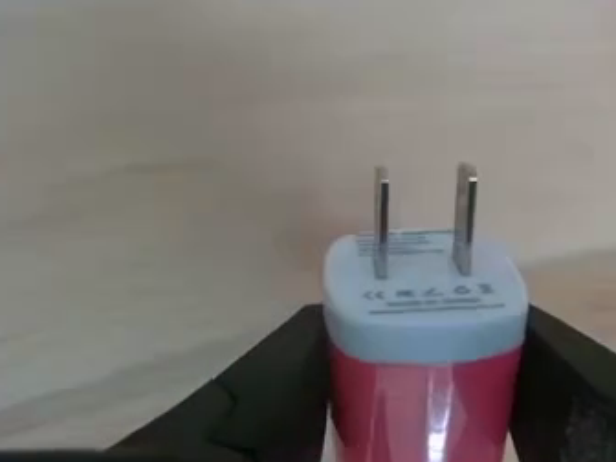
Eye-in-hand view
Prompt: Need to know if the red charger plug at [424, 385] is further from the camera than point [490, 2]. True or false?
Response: false

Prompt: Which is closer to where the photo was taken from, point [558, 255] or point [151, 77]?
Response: point [151, 77]

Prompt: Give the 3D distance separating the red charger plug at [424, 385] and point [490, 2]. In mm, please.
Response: 77mm

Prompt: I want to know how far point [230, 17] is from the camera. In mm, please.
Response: 101mm

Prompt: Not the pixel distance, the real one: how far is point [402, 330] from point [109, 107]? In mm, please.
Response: 61mm

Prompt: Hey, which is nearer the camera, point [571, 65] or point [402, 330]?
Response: point [402, 330]

